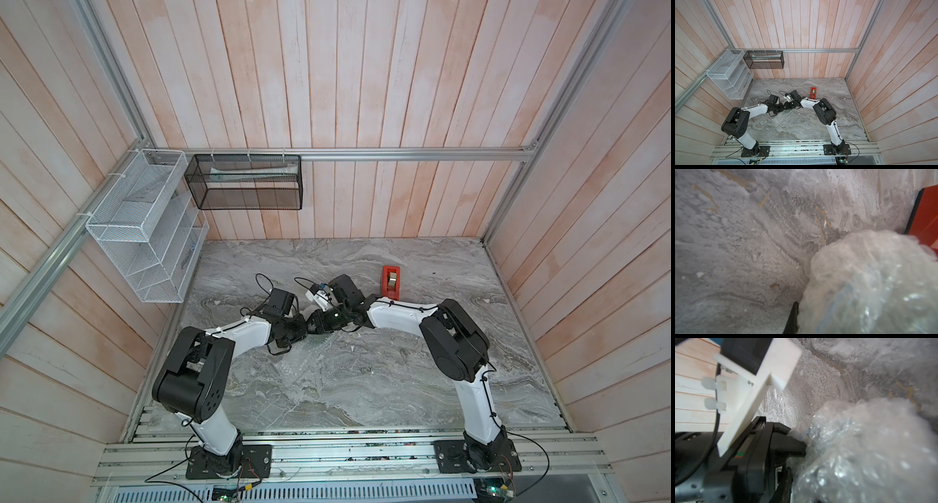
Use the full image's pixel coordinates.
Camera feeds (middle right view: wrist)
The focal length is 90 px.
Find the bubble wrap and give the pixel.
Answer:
(874, 280)

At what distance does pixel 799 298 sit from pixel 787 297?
16 millimetres

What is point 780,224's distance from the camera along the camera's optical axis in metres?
0.080

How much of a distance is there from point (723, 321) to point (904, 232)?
34.6 cm

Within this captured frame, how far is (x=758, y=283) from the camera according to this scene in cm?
8.0

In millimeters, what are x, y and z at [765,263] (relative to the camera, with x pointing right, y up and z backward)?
(-34, -8, -80)

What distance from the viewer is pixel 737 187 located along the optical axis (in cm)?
6.3

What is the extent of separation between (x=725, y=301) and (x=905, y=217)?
33.3 cm

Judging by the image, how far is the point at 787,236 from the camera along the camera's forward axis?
0.085 metres

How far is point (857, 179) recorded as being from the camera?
11.5 centimetres

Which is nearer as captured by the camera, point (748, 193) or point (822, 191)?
point (748, 193)

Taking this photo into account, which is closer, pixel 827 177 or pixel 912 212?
pixel 827 177

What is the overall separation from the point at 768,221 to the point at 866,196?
138 mm

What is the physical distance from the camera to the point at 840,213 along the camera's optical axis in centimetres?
11.1

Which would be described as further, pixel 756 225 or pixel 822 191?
pixel 822 191

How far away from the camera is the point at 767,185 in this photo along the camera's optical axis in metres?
0.071

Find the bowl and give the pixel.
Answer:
(844, 297)

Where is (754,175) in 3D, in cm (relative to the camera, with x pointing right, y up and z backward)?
(-3.5, 5.2, -6.6)

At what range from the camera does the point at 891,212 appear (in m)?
0.170
